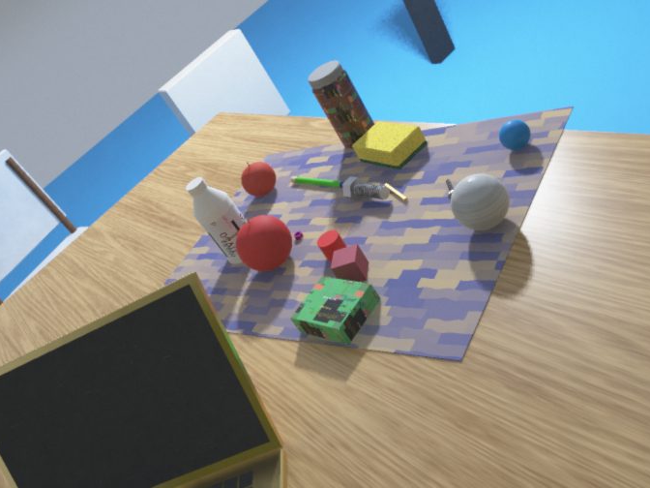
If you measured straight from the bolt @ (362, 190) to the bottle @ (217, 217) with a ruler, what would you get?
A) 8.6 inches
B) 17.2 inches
A
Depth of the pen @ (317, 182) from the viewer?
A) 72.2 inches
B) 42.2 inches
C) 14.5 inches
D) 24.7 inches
B
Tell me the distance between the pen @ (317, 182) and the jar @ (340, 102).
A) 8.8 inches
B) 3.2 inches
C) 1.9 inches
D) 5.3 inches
D
